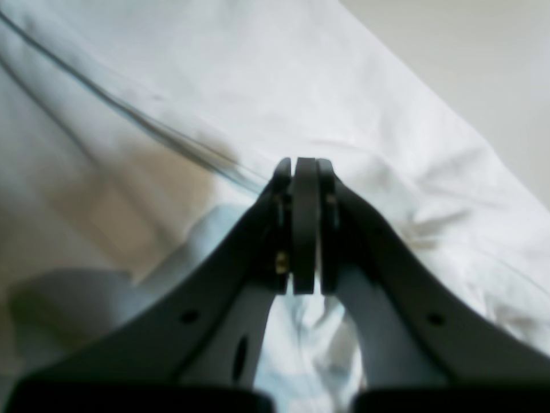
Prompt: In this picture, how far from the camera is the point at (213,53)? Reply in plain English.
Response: The point at (213,53) appears at a camera distance of 0.183 meters.

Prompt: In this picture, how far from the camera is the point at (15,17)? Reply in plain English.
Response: The point at (15,17) appears at a camera distance of 0.167 meters.

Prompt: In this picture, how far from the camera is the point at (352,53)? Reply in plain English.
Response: The point at (352,53) appears at a camera distance of 0.201 meters.

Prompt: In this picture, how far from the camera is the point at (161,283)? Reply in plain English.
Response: The point at (161,283) appears at a camera distance of 0.166 meters.

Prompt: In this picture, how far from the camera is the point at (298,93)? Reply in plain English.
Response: The point at (298,93) appears at a camera distance of 0.191 meters.

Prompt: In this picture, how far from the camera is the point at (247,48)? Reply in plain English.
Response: The point at (247,48) appears at a camera distance of 0.187 meters.

